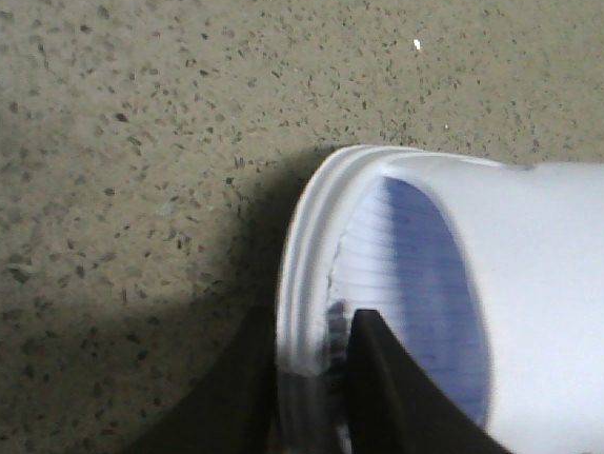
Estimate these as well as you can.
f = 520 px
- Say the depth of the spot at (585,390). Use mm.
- It's about 128 mm away.
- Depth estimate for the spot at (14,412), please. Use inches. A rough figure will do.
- Roughly 4 in.
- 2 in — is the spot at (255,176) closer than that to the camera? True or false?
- False
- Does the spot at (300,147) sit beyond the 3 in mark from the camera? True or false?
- True
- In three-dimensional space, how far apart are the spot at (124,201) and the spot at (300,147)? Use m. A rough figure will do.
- Best guess: 0.06 m.
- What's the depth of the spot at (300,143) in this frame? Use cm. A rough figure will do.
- It's about 16 cm away.
